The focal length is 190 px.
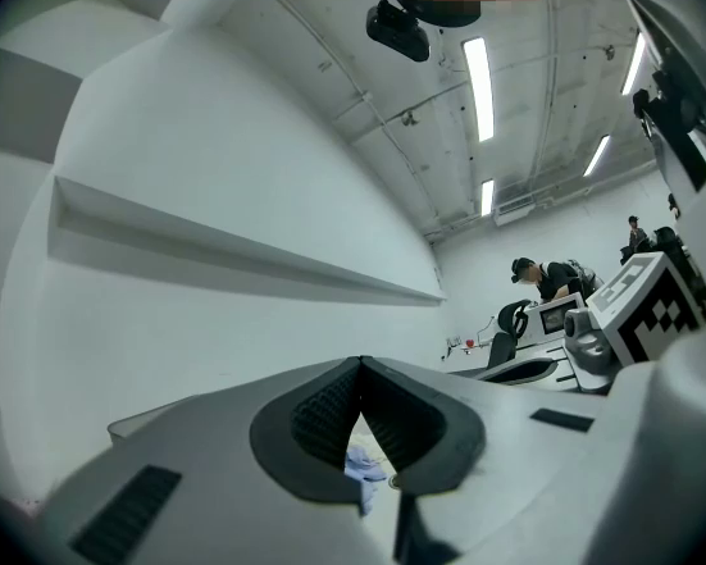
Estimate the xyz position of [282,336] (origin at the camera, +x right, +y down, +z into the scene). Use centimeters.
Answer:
(-29.8, 23.1, 78.8)

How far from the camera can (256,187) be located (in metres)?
0.668

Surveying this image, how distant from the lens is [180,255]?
0.514 m

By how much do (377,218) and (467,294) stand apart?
11.145 ft

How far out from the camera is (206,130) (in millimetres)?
497

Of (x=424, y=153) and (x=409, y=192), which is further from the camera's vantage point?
(x=409, y=192)

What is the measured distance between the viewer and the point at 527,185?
9.713 ft

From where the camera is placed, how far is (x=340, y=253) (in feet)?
3.447

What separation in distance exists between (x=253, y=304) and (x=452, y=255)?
15.126 ft

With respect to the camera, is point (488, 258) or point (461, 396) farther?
point (488, 258)

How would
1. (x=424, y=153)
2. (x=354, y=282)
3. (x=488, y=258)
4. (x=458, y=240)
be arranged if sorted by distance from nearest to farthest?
1. (x=354, y=282)
2. (x=424, y=153)
3. (x=488, y=258)
4. (x=458, y=240)

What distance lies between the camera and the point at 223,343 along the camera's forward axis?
580mm

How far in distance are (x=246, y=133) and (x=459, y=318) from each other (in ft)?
15.452

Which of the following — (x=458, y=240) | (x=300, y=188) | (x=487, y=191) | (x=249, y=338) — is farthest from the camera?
(x=458, y=240)

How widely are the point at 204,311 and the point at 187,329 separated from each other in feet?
0.265

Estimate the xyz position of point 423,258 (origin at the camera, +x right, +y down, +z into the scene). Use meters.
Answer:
(1.198, -0.405, 3.157)

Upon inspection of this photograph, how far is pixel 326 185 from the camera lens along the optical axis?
1138 mm

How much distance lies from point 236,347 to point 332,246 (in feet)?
2.143

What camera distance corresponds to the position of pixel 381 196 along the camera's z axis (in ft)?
7.012

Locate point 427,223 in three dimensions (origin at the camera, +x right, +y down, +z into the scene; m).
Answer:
(1.526, -1.196, 3.699)

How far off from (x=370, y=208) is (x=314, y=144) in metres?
0.753

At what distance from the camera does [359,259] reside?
122.2 cm
